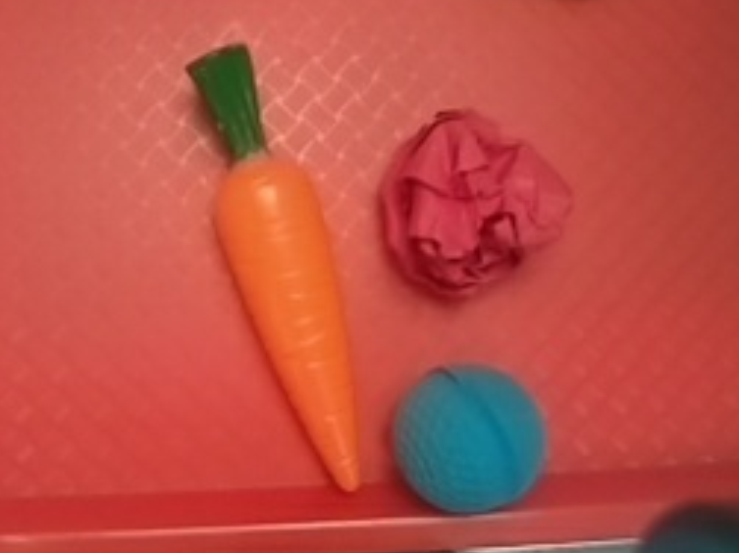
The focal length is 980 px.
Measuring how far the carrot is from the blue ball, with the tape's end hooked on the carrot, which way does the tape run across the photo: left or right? Right.
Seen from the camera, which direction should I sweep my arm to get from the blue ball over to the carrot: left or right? Left.
